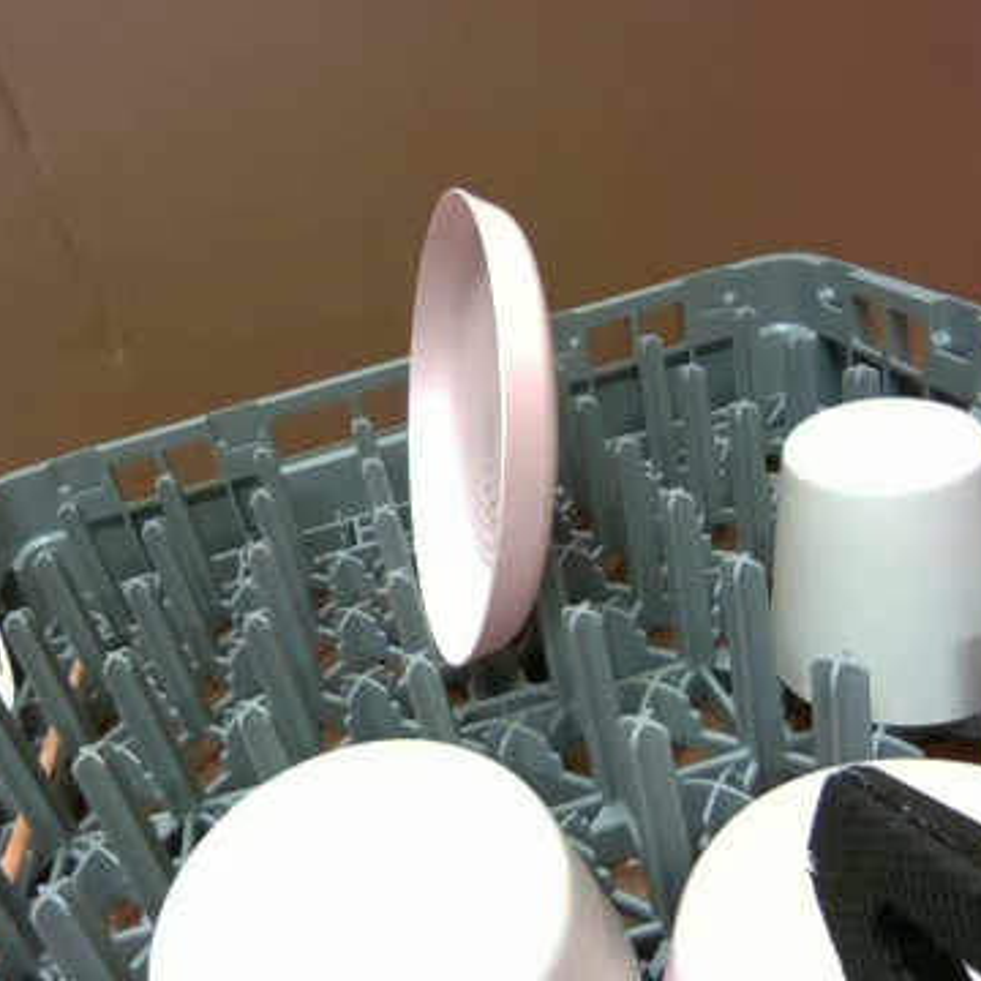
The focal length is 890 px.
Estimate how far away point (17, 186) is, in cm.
53.8
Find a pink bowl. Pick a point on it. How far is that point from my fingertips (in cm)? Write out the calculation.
Where the fingertips would meet: pixel (396, 812), depth ≈ 9.5 cm
Pink bowl: pixel (456, 472), depth ≈ 40.4 cm
Forward = object depth − fingertip depth = 40.4 − 9.5 = 30.9 cm
Right of the fingertips ≈ 2.7 cm
Down from the fingertips ≈ -4.1 cm
Total distance = √(forward² + right² + down²) = √(30.9² + 2.7² + (-4.1)²) = 31.3 cm
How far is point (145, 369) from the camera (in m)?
0.592
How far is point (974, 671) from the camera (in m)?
0.256
